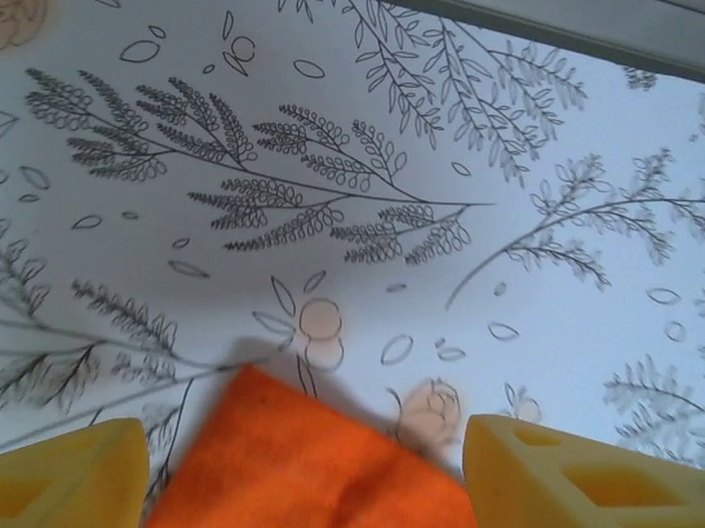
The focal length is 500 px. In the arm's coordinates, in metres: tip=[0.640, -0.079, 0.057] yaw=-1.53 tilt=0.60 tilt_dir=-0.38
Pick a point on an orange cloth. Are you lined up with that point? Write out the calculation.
Orange cloth: at (282, 483)
Going straight down, the gripper lands at: (279, 414)
Offset right in the picture ≈ 0.000 m
Offset up in the picture ≈ -0.016 m
Picture right, in the arm's axes = (cos(yaw), sin(yaw)) = (cos(-1.53), sin(-1.53)) = (0.041, -0.999)
Picture up, in the arm's axes = (-sin(yaw), cos(yaw)) = (0.999, 0.041)
Move = offset right · picture right + offset up · picture up = 0.000 · (0.041, -0.999) + (-0.016) · (0.999, 0.041) = (-0.016, -0.001) m
Goal = tip + move = (0.640, -0.079) + (-0.016, -0.001) = (0.624, -0.080) m
Length of the move = √((-0.016)² + (-0.001)²) = 0.016 m
Lined up (within 0.02 m)? 0.016 < 0.02, so yes
